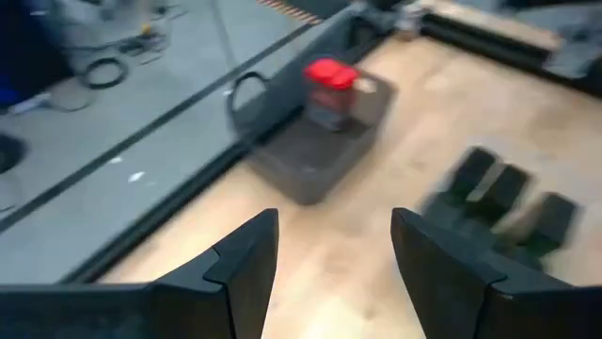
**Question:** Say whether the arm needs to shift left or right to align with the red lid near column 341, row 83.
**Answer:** Should be right.

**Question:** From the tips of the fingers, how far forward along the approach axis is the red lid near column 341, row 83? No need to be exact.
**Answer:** That'd be 13 inches.

